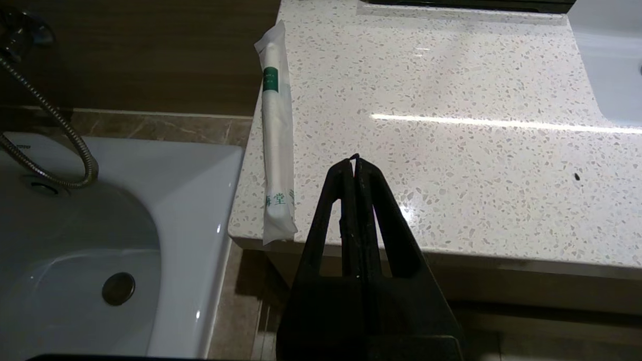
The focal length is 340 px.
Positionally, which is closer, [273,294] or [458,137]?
[458,137]

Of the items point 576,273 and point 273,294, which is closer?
point 576,273

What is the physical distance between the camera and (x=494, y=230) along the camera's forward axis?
262 millimetres

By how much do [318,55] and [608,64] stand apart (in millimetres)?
462

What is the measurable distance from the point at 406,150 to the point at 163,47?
0.405 m

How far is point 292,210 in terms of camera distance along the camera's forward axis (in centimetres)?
26.8

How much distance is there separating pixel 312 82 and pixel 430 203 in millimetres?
161

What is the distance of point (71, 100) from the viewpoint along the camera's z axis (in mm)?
632

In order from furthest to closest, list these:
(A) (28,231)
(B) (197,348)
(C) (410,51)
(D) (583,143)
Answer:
(A) (28,231)
(B) (197,348)
(C) (410,51)
(D) (583,143)

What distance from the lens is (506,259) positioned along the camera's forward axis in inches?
10.06

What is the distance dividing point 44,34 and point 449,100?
0.560 m

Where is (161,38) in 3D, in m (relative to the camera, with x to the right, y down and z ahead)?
(-0.226, -0.201, 0.491)

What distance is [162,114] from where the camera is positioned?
645 mm

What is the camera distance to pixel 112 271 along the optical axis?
0.878 metres

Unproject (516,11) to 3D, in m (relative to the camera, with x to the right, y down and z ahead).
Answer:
(0.212, -0.184, 0.373)

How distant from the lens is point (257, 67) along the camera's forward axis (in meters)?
0.525

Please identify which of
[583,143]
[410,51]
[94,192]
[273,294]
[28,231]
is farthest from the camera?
[28,231]

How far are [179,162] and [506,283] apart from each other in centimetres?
49.9

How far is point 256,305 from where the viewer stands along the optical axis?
1.580ft

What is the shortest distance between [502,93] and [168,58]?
1.514ft

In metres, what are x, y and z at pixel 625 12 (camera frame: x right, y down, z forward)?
(0.438, -0.241, 0.492)

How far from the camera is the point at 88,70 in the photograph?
1.844ft

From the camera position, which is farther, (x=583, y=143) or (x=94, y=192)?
(x=94, y=192)
